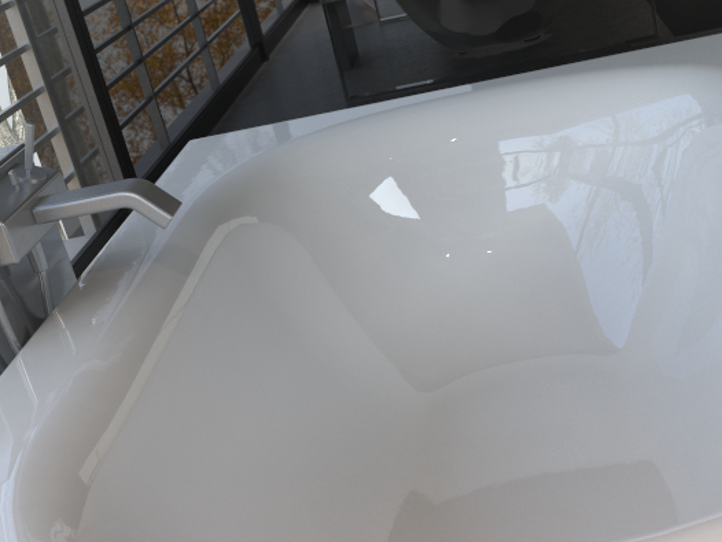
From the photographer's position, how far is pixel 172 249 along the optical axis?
2.09m

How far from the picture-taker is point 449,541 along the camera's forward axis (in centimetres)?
191

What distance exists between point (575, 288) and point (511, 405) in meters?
0.34

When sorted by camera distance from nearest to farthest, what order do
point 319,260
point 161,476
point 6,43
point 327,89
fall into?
point 161,476 → point 319,260 → point 327,89 → point 6,43

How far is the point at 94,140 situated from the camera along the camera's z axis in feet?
23.6

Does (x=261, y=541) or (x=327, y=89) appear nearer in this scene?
(x=261, y=541)

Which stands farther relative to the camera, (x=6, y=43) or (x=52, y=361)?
(x=6, y=43)

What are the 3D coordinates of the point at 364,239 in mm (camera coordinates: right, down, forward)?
(8, -65, 2544)

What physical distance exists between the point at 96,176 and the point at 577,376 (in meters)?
5.19

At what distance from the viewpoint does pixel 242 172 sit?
8.09 feet

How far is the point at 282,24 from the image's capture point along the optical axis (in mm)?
3885

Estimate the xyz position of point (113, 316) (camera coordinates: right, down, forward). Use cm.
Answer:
(-36, 7, 183)

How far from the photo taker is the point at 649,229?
2403 millimetres

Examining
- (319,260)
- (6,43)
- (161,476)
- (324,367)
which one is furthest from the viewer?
(6,43)

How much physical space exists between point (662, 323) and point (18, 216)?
117cm

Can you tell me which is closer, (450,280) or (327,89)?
(450,280)

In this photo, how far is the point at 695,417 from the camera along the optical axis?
196 centimetres

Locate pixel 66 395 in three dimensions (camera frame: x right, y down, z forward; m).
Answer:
(-0.37, 0.16, 1.59)

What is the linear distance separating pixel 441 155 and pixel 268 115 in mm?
1517

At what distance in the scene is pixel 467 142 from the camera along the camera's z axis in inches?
101

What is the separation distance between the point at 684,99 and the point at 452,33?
1.58 metres

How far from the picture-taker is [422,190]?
8.47 ft

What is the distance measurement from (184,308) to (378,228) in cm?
71
